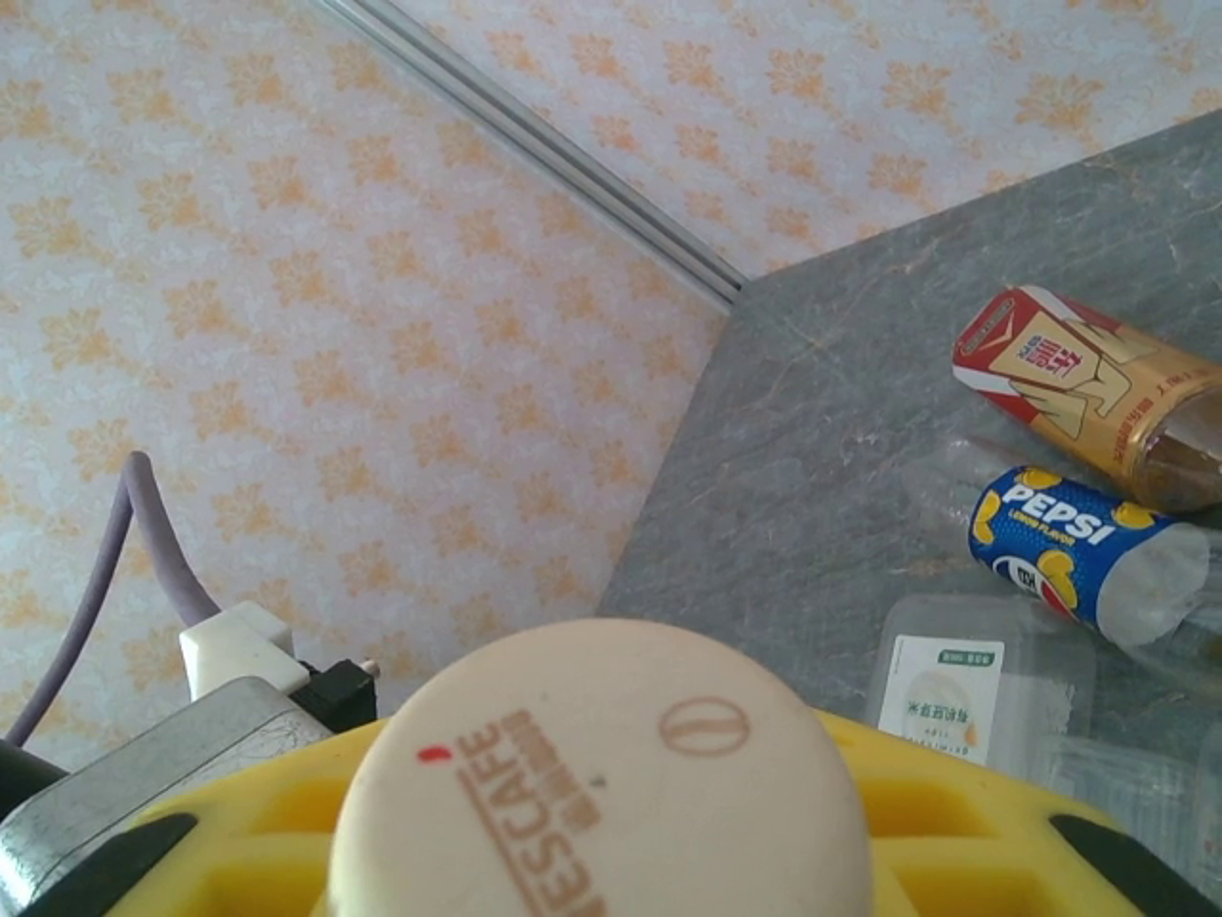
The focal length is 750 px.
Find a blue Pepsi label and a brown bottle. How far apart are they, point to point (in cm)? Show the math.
Blue Pepsi label: pixel (1045, 533), depth ~ 33.1 cm
Brown bottle: pixel (1121, 400), depth ~ 32.6 cm
Offset across the image ~ 6.7 cm
Depth offset = 33.1 - 32.6 = 0.5 cm
Total distance = sqrt(offset across the image**2 + depth offset**2) = sqrt(6.7**2 + 0.5**2) = 6.7 cm
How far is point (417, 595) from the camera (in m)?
0.743
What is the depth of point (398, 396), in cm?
74.0
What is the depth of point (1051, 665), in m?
0.349
